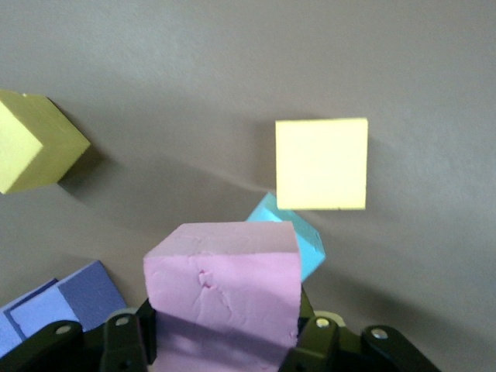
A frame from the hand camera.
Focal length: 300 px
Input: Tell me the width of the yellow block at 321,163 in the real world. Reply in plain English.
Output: Close to 6.0 cm.
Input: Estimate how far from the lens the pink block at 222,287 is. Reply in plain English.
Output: Around 11.3 cm.
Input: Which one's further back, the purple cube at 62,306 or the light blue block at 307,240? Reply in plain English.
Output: That would be the purple cube.
